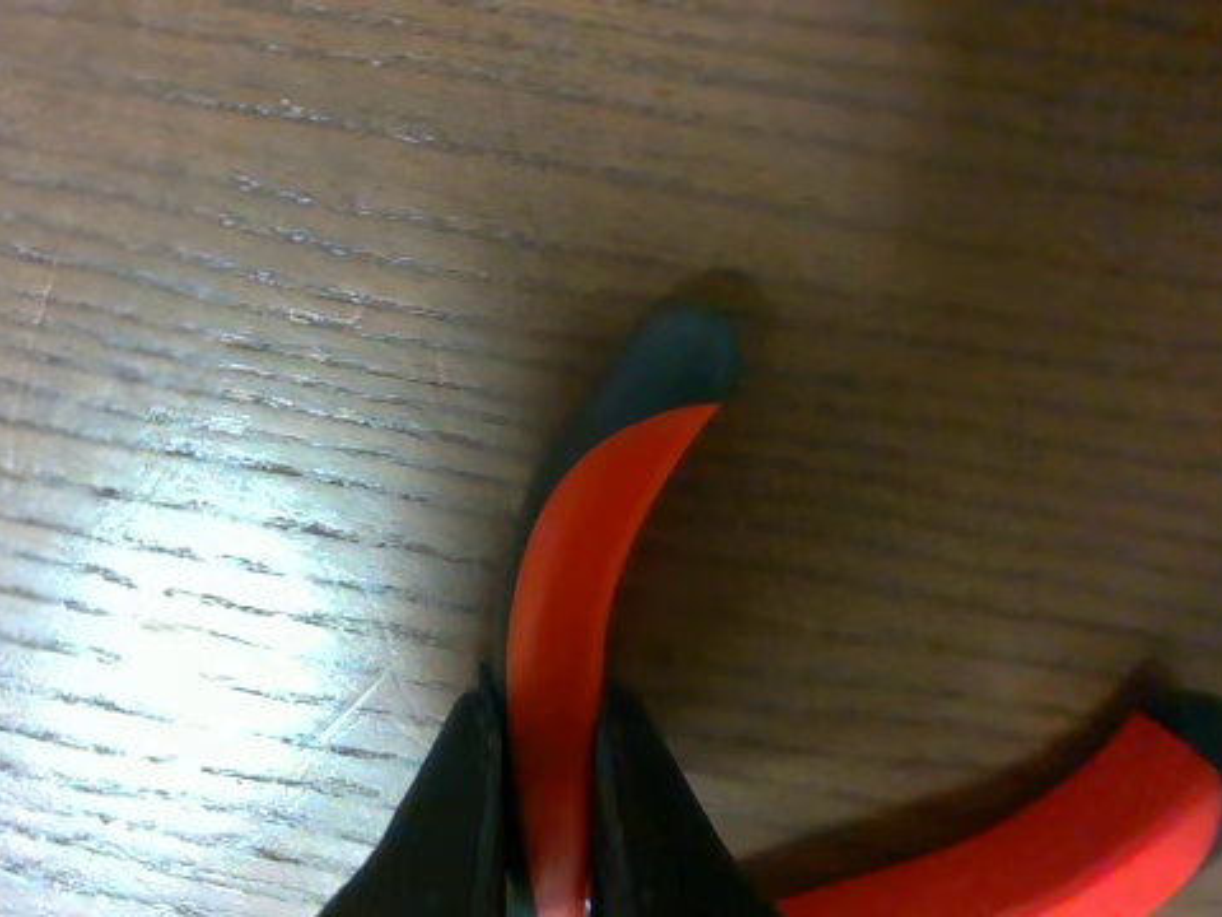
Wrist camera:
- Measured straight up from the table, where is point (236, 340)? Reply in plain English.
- Its height is 0.0cm.
